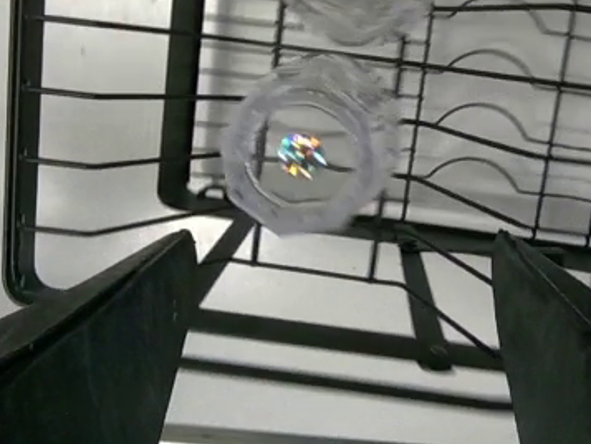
Out of the point at (278, 32) and the dish rack seen at (25, 25), closest to the camera is the dish rack seen at (25, 25).
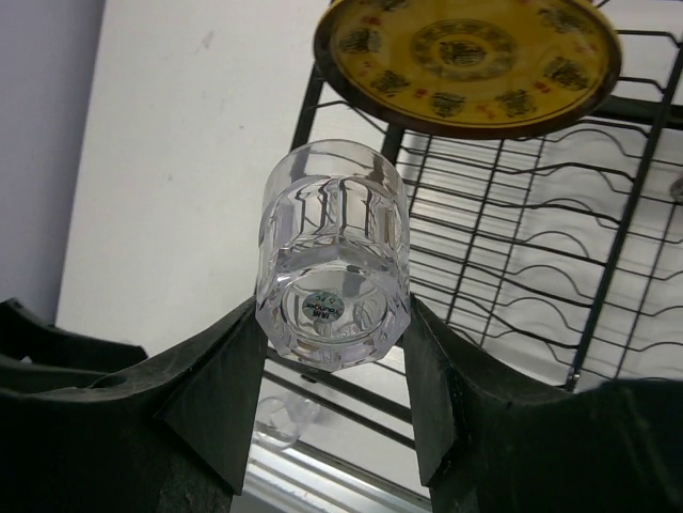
Out of the held tumbler seen at (333, 258) and the point at (141, 159), closest to the camera is the held tumbler seen at (333, 258).
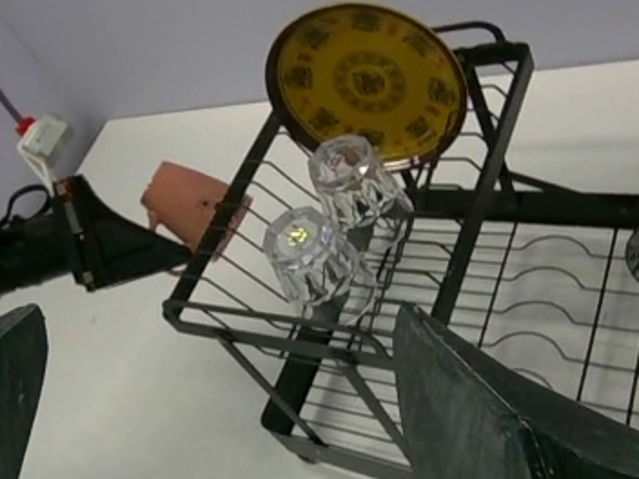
Out of the yellow plate seen at (367, 82) and the point at (278, 160), closest to the camera is the yellow plate seen at (367, 82).
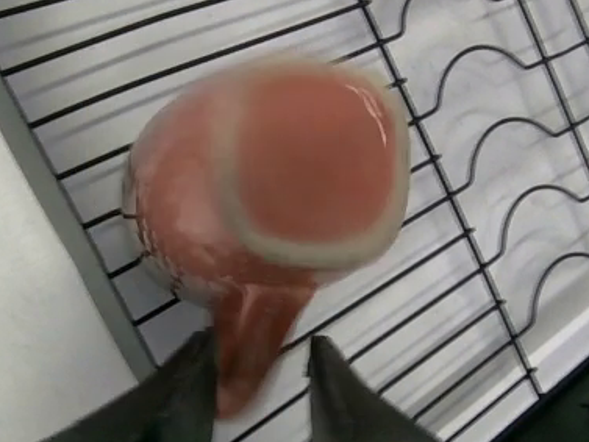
Out of the point at (531, 322) and the point at (60, 28), closest to the camera is the point at (60, 28).
